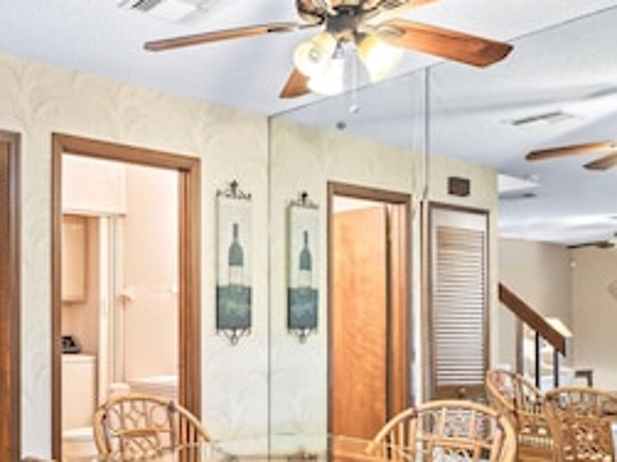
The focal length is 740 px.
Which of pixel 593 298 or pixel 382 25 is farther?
pixel 593 298

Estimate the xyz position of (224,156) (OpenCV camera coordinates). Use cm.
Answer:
(-55, -46, 470)

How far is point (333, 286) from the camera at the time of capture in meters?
5.23

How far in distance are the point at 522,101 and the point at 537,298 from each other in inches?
41.3

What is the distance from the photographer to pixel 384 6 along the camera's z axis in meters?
2.60

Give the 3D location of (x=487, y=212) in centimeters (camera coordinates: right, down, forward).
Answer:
(99, -8, 464)

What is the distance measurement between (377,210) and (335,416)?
143cm

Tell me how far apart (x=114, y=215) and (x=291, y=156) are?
5.53ft

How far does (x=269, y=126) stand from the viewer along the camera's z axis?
16.6 ft

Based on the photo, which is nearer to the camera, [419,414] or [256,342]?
[419,414]

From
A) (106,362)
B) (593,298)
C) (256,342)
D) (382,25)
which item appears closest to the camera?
(382,25)

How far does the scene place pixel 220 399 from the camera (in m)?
4.47

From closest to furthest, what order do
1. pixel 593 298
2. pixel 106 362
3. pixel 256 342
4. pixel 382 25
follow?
pixel 382 25, pixel 593 298, pixel 256 342, pixel 106 362

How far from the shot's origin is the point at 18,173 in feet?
11.6

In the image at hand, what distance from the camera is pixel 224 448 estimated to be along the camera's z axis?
2939mm

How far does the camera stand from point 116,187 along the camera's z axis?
5868 mm

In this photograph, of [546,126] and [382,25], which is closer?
[382,25]

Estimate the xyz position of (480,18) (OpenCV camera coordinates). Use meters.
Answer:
(0.71, -0.92, 3.67)

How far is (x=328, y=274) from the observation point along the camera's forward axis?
5154mm

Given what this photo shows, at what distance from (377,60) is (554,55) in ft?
5.21

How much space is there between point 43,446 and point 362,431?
2336 mm

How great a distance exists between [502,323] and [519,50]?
144 cm

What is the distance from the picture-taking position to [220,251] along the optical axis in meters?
4.58
